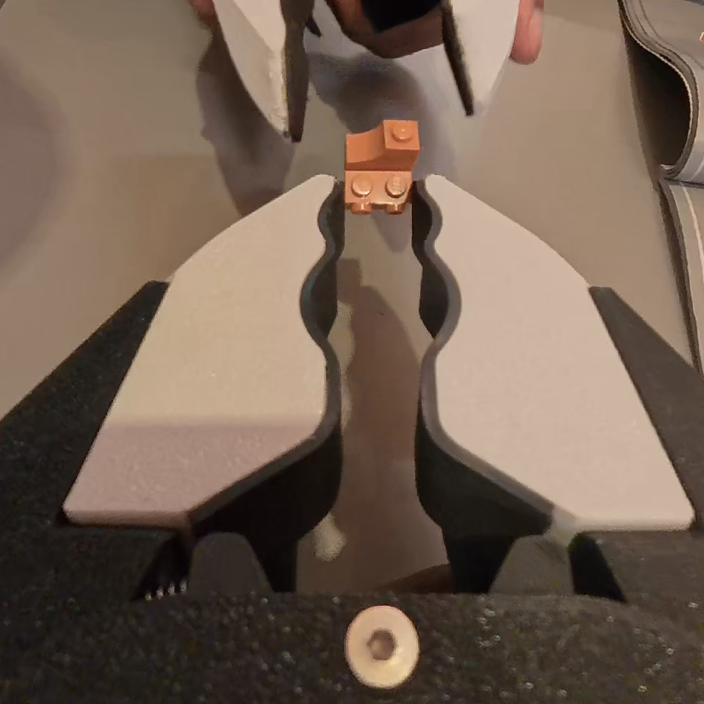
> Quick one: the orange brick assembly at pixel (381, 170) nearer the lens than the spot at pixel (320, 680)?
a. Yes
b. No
b
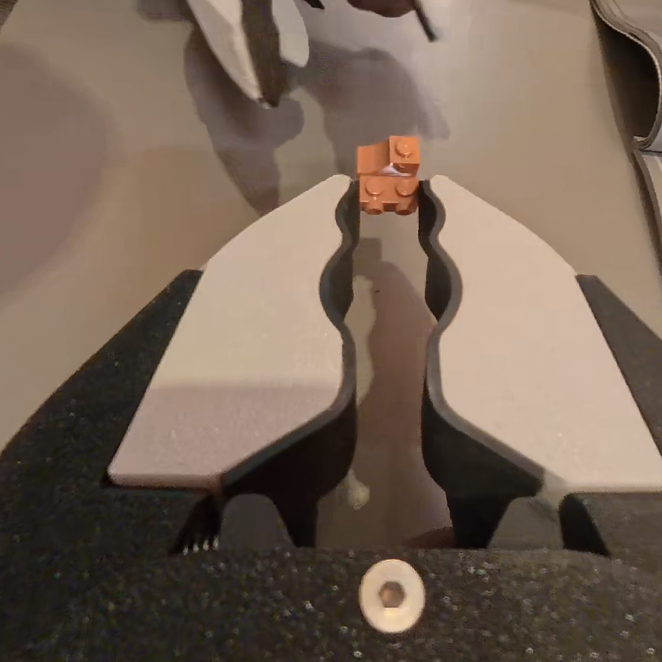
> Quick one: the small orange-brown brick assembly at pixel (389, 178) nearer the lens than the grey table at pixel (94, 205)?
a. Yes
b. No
a
